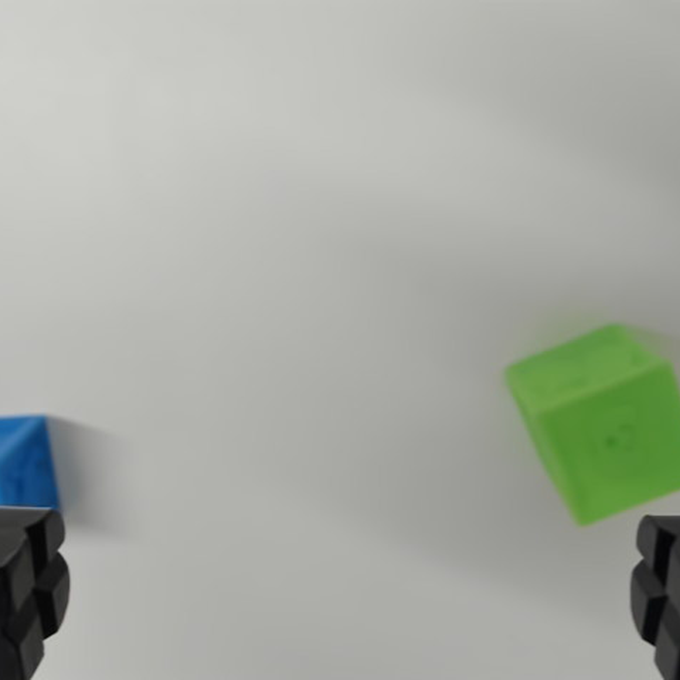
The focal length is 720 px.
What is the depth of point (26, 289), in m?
0.310
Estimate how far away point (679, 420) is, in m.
0.275
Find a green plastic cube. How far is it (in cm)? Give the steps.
Location: (601, 404)
Edges: (575, 340), (640, 502)
Size in pixels = sqrt((640 - 575)^2 + (502 - 340)^2) = 175 px
Physical size: about 7.2 cm
Distance from the camera = focal length * physical size / size in pixels = 720 * 7.2 / 175 = 29.6 cm
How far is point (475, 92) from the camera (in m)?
0.291
